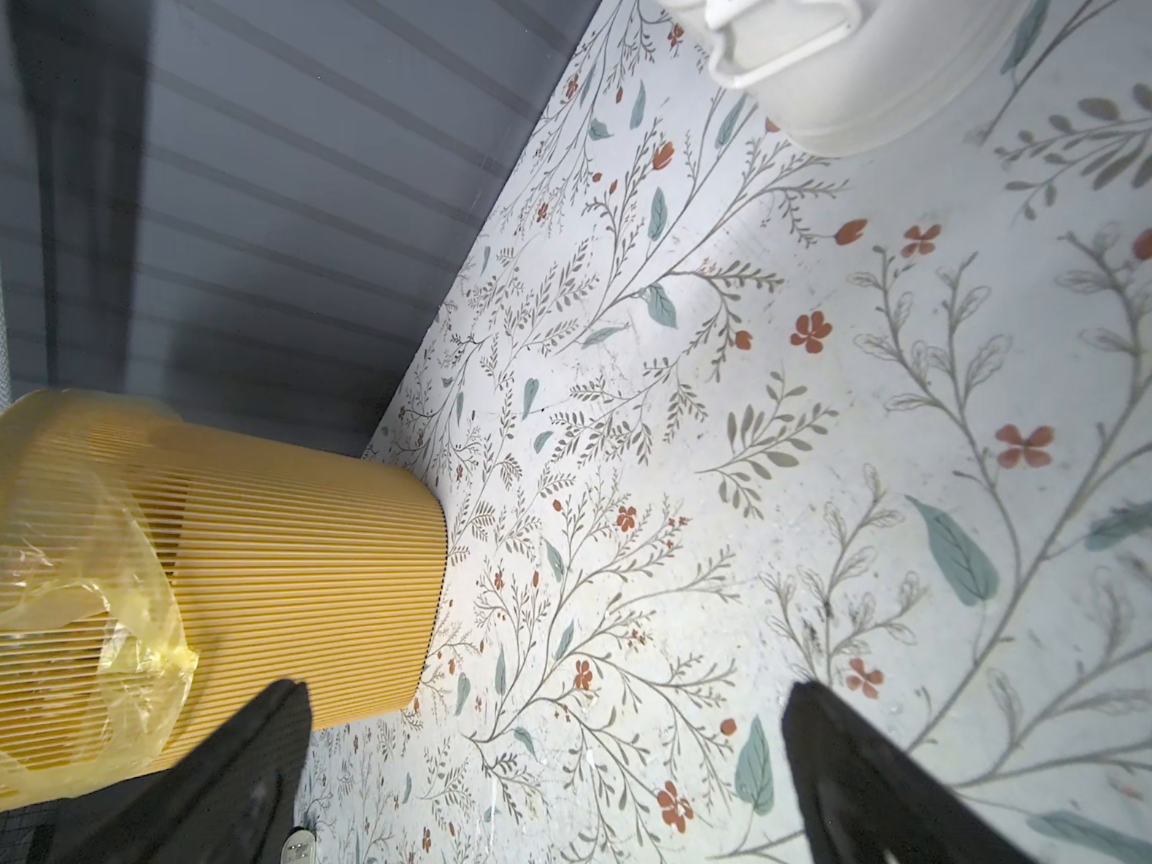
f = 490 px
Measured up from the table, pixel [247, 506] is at 16.1 cm.
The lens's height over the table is 20.2 cm.
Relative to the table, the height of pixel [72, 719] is 23.4 cm.
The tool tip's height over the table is 14.1 cm.
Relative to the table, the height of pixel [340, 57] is 15.2 cm.
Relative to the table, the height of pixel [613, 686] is 0.0 cm.
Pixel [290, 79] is 18.0 cm above the table.
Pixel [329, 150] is 14.1 cm above the table.
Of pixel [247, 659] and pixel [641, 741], pixel [641, 741] is lower.
